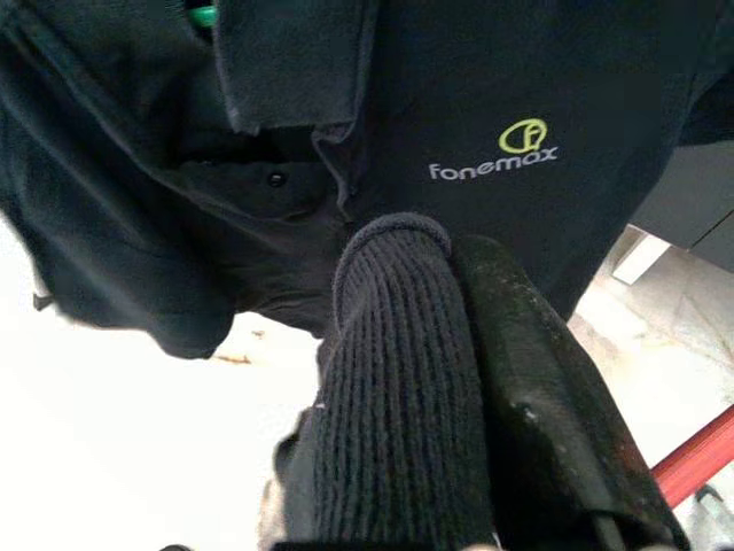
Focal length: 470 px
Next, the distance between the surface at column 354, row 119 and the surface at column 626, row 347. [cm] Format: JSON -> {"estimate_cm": 76.9}
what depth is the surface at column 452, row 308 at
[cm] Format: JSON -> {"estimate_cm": 6.4}
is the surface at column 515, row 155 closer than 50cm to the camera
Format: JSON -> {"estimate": true}
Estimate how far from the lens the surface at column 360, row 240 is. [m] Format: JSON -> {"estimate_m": 0.076}
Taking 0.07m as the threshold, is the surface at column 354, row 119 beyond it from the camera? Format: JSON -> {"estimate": true}
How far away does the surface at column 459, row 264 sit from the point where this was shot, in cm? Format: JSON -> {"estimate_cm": 7.7}
